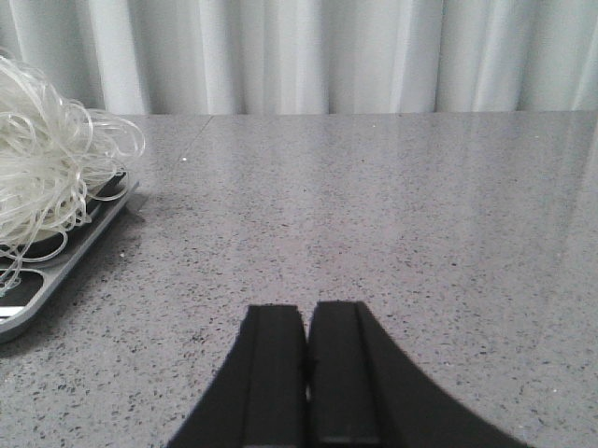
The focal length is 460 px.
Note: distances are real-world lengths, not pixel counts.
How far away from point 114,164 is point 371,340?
0.331 m

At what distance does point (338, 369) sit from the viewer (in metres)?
0.084

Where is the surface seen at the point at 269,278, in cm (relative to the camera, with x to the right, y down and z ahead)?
(-1.7, 4.1, 29.1)

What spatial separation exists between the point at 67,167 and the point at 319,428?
294 mm

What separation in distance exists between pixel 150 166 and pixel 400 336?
0.336 m

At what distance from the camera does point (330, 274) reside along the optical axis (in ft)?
0.966

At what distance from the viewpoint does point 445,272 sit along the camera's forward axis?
296 mm

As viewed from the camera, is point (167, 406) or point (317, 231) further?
point (317, 231)

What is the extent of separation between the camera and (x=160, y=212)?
1.248 ft

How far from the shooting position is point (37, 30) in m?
0.644

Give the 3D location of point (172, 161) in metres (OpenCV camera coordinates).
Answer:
(-0.133, -0.055, 0.496)

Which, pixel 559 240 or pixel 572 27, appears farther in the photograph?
pixel 572 27

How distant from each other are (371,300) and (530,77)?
1.835ft

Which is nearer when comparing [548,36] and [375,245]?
[375,245]

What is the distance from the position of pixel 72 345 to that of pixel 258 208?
18.4cm

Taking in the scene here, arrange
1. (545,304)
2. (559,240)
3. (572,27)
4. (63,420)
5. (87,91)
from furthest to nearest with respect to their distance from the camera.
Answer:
(87,91) → (572,27) → (559,240) → (545,304) → (63,420)

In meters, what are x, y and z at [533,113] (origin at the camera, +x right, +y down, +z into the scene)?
(0.334, -0.141, 0.654)

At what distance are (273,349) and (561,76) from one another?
2.389ft

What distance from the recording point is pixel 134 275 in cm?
29.6

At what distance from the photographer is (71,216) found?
11.50 inches

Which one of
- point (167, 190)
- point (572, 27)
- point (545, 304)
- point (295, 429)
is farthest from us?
point (572, 27)

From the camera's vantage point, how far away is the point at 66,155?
303 millimetres

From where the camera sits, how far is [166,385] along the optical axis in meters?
0.214
